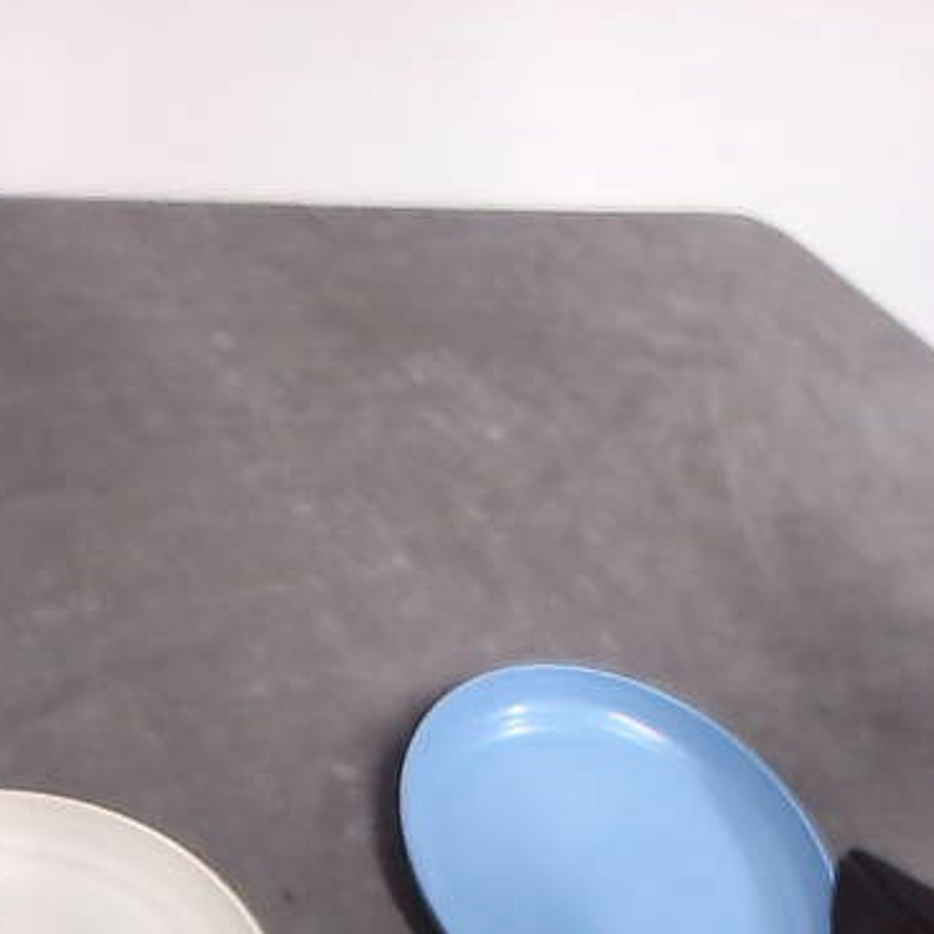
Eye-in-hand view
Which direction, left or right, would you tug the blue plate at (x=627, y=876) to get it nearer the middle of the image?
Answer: Left
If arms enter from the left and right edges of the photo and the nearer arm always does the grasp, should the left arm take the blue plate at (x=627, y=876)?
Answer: No
